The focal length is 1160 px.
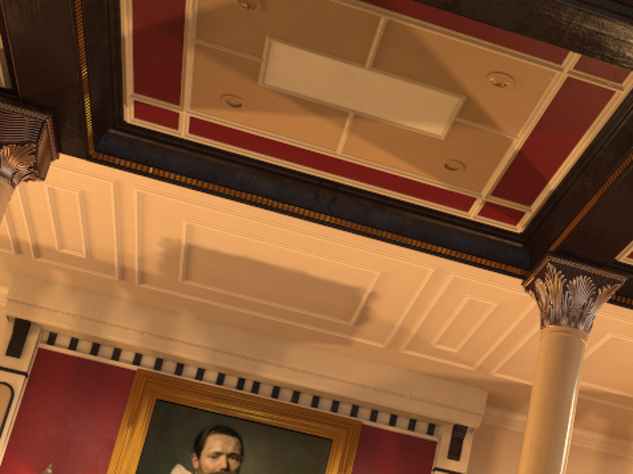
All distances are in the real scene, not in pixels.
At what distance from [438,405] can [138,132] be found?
5.42 m

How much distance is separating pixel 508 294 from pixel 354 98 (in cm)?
329

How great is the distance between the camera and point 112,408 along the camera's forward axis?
12828 millimetres

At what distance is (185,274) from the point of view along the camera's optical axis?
11.8m

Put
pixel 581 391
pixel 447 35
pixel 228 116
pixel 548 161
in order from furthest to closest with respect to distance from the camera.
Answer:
1. pixel 581 391
2. pixel 228 116
3. pixel 548 161
4. pixel 447 35

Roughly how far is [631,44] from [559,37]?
0.39 meters

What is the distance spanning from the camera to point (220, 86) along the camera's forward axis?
27.0 feet

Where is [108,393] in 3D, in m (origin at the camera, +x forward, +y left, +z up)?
(12.89, 2.20, -1.72)

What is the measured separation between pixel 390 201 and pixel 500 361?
3.70 m

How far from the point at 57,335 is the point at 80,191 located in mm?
3005

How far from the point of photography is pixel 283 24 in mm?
7405

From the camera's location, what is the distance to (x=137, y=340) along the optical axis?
1278cm

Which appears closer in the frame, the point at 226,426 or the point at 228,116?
the point at 228,116

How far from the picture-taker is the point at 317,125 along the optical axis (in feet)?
27.5

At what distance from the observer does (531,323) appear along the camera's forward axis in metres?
11.0

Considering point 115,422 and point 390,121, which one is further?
point 115,422

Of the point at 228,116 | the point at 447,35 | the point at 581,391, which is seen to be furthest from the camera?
the point at 581,391

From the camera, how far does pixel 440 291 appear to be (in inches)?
423

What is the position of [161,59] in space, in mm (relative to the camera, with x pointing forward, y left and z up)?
(8108, 1003, 1145)

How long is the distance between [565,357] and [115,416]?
19.7 feet

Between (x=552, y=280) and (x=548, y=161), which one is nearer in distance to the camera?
(x=548, y=161)

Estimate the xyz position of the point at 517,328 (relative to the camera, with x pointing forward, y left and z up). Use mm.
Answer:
(11198, -1977, -884)

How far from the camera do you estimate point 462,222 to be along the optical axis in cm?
909
